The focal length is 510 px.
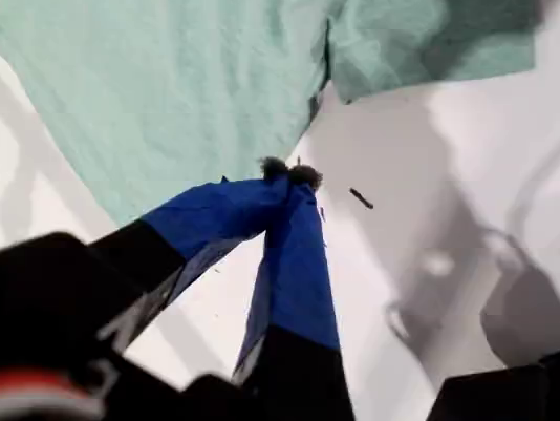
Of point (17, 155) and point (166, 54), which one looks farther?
point (17, 155)

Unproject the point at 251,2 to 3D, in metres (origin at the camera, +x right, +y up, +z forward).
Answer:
(-0.015, 0.107, 0.267)

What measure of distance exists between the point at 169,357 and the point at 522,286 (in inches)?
9.12

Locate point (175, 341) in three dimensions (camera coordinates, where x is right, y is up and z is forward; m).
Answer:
(-0.071, -0.090, 0.350)

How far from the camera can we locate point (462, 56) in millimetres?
226

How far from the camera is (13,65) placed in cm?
38.9

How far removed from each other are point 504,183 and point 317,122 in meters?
0.094

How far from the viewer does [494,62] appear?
8.74 inches

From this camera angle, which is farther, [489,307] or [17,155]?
[17,155]

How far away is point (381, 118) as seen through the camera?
0.819 ft

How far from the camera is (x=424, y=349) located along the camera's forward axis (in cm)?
26.7

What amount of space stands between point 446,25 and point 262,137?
0.348ft

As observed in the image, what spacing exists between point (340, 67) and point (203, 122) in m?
0.088

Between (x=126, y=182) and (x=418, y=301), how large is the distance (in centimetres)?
20.2

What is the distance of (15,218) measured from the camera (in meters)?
0.446

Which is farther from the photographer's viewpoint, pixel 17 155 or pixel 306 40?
pixel 17 155

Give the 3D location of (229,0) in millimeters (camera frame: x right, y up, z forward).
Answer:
(-27, 110, 271)

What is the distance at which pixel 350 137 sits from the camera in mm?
259

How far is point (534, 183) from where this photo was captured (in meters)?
0.226

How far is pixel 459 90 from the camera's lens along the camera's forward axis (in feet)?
0.757

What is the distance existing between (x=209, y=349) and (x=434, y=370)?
5.68 inches
